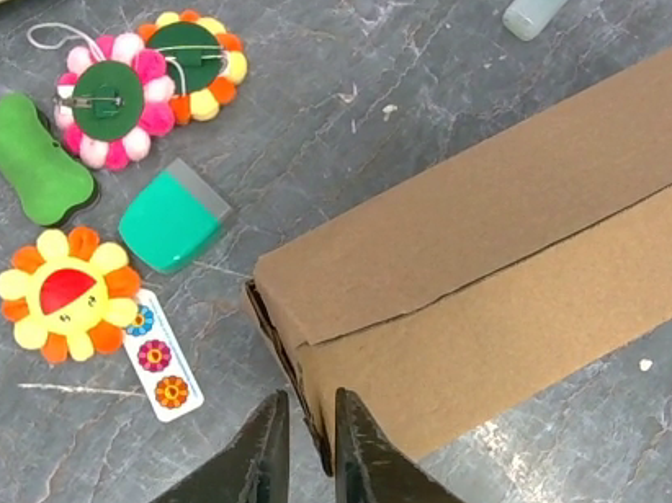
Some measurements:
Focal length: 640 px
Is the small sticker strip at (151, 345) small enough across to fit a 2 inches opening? Yes
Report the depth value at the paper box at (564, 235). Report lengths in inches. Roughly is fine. 6
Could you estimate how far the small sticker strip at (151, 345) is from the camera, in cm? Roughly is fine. 34
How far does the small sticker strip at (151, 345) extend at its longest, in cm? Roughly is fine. 6
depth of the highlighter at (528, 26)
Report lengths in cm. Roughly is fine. 37
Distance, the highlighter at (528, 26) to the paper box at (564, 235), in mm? 256
